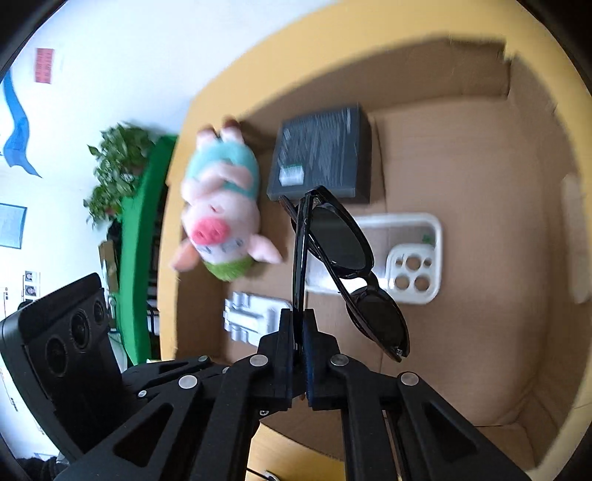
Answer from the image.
- Which is the far one, the spot at pixel 375,239 or the spot at pixel 145,325? Reply in plain English.
- The more distant is the spot at pixel 145,325.
- Any idea how far the spot at pixel 261,307 is from the spot at pixel 375,239? A rough figure will do. Reply in plain English.
- approx 15 centimeters
- Tell me how far into the scene the spot at pixel 208,397 sits, measured from the camera. A rough figure will do. Reply in plain English.
- 6 centimeters or so.
- What is the distance between the camera and the spot at pixel 229,377? A rough figure will do. Reply in plain English.
- Estimated at 7 centimeters.
- Less than 10 centimeters between the lens and the spot at pixel 356,150? True or false?
- false
- When you look at this photo, can you tell me which of the two, the spot at pixel 261,307 or the spot at pixel 326,318, is positioned farther away from the camera that took it? Reply in plain English.
- The spot at pixel 261,307 is more distant.
